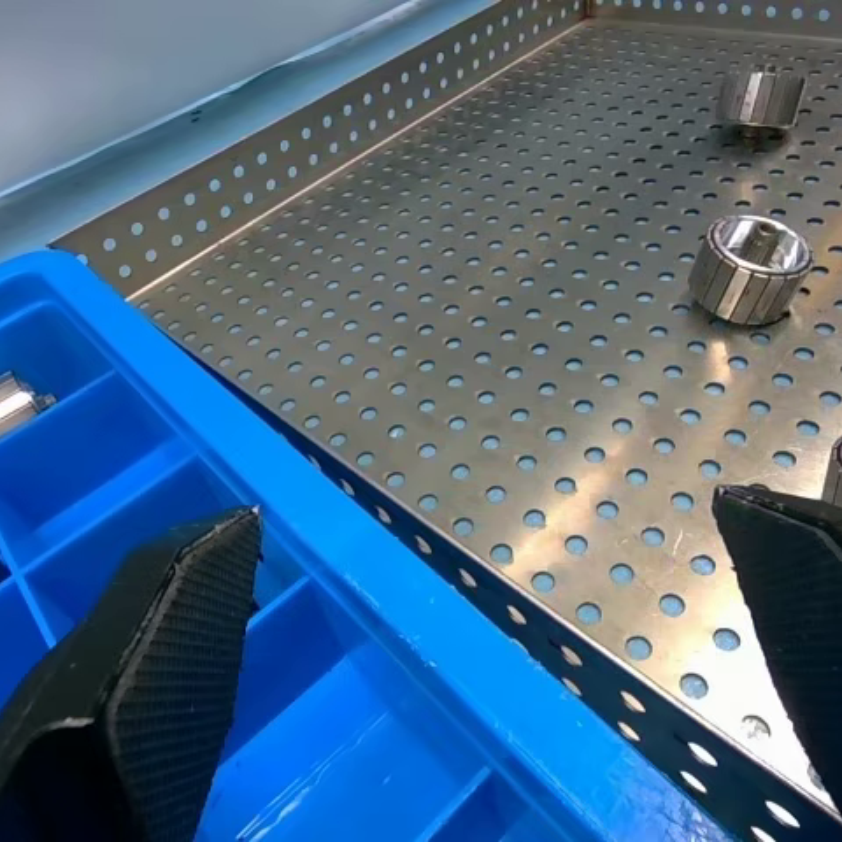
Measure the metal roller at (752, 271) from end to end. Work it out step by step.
Real size ≈ 4.3 cm
Edges: (702, 246), (796, 293)
Apparent size = √((796 − 702)² + (293 − 246)²) = 105 px
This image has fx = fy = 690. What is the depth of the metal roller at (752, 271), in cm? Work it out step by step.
Distance = focal length × real size / apparent size = 690 × 4.3 / 105 = 28.3 cm
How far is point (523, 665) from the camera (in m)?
0.119
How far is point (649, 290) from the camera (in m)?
0.327
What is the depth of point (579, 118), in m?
0.455
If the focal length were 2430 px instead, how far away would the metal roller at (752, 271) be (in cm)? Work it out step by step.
Distance = focal length × real size / apparent size = 2430 × 4.3 / 105 = 99.5 cm
